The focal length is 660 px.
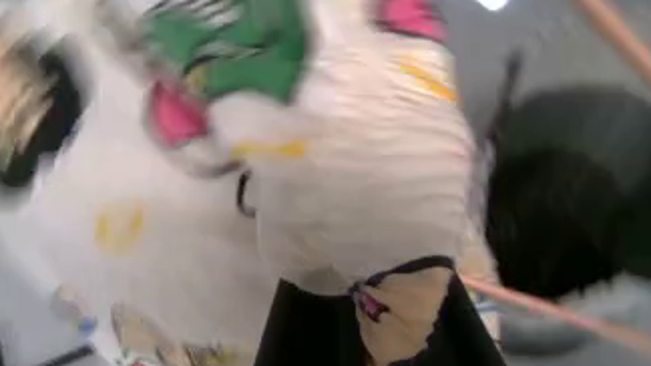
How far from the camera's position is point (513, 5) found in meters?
1.613

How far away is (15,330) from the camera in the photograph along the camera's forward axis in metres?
1.203

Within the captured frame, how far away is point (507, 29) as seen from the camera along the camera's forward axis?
5.150 feet

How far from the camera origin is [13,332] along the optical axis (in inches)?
47.25

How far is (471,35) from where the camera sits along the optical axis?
1568 millimetres
